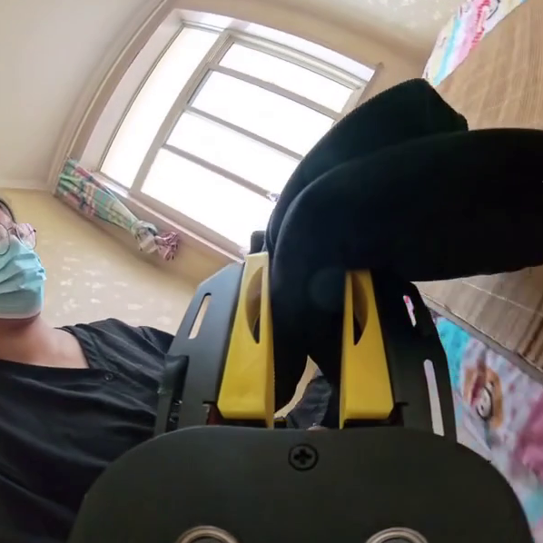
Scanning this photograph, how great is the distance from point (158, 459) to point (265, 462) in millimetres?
25

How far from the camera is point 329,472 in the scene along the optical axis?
4.2cm

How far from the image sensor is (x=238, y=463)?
0.151 feet

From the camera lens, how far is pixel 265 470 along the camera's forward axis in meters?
0.044

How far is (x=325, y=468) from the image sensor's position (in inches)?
1.70

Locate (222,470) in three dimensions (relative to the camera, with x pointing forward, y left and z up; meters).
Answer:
(0.045, 0.012, -0.042)

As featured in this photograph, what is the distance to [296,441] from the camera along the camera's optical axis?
0.159 feet

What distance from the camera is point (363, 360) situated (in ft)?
0.232

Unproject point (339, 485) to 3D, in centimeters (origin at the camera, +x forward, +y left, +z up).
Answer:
(4.0, -1.2, -4.4)

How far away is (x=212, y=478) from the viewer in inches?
1.72

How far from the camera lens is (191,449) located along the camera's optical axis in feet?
0.160

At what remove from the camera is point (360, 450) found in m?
0.045

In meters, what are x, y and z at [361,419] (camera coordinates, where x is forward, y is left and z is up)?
(0.059, -0.023, -0.040)
